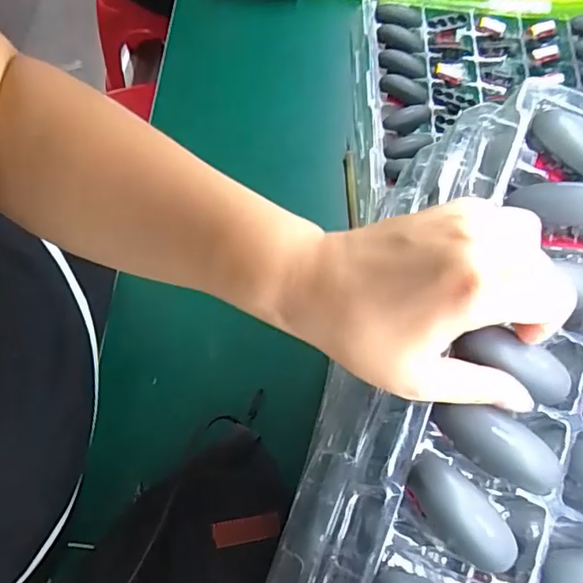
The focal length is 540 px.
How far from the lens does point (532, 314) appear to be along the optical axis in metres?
0.230

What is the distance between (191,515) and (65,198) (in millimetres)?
364

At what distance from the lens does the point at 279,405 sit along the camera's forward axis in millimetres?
600

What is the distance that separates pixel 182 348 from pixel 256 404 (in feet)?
0.355

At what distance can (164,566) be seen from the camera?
50.7 cm

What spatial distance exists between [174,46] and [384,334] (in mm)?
794

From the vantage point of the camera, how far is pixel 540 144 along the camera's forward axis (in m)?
0.316

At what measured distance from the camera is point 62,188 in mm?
280

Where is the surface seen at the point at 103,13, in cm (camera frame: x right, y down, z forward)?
(-42.1, -61.6, 121.8)

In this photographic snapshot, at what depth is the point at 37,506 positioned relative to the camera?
379 millimetres

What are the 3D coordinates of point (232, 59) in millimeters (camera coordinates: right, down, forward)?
(-95, -367, 874)

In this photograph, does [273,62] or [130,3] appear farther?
[130,3]

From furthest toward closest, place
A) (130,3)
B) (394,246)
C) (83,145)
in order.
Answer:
(130,3), (83,145), (394,246)

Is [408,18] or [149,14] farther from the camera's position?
[149,14]

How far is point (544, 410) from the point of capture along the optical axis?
0.893 feet

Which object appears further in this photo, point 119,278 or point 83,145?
point 119,278

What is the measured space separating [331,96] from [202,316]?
0.447 metres

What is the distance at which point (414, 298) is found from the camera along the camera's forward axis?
0.738ft

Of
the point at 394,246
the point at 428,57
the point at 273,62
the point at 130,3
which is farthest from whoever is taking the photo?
the point at 130,3

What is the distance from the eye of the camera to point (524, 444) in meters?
0.255

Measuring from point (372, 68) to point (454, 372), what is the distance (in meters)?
0.596

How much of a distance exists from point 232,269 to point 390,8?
67.1 cm

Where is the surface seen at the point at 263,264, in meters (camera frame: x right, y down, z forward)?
(-0.013, -0.012, 0.246)
